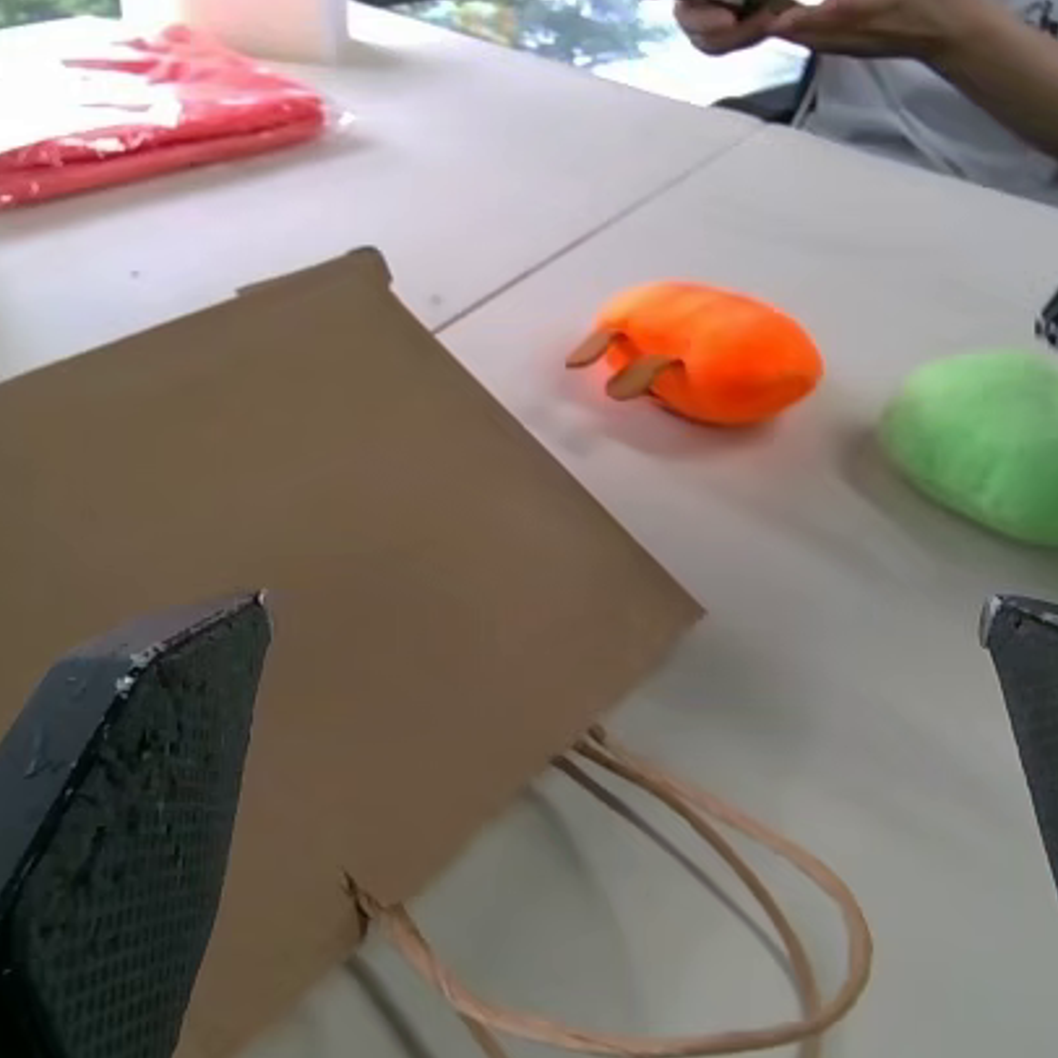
Question: If x were measured leftward from the right edge, which of the orange plush toy at pixel x=717, y=355 and the image centre would have the higher x, the object or the centre?
1) the centre
2) the object
Answer: 1)

Question: Sweeping your eyes right to left across the picture, which one do you see second, the orange plush toy at pixel x=717, y=355 or the green plush toy at pixel x=1001, y=433?
1) the orange plush toy
2) the green plush toy
Answer: 1)

